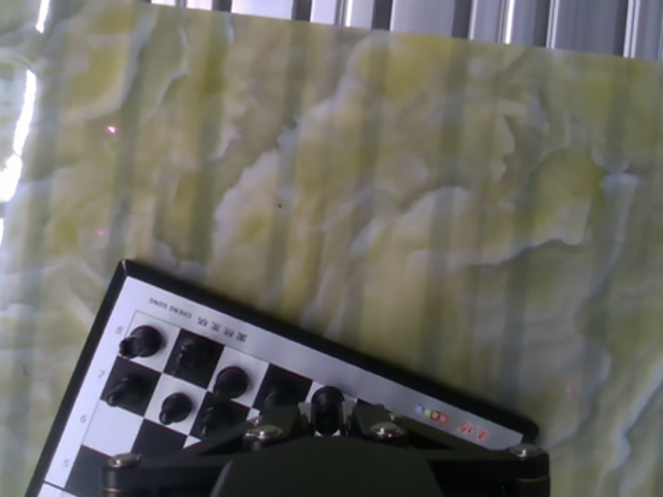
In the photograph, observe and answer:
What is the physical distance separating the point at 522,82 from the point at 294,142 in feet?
0.36

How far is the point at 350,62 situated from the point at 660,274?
0.18 metres

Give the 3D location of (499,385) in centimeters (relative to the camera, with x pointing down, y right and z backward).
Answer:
(6.5, 7.9, -29.4)

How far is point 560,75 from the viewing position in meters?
0.29

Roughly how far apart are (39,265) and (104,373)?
6.3cm

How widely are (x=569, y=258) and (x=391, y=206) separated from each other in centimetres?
8.7

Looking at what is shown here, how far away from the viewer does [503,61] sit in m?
0.29

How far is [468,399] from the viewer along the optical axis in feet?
0.94

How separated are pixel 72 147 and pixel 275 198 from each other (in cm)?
9.9

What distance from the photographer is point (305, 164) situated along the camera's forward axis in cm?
29.6

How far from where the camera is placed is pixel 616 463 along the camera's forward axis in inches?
11.52

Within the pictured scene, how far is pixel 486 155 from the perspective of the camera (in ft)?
0.96

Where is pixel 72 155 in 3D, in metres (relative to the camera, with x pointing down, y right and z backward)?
(-0.044, -0.123, -0.298)

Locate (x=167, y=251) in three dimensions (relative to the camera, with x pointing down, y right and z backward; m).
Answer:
(0.002, -0.078, -0.297)

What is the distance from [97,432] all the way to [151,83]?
0.533ft

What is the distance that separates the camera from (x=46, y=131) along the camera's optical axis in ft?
0.98

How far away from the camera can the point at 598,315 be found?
0.959ft

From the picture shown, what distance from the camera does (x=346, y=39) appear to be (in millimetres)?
295
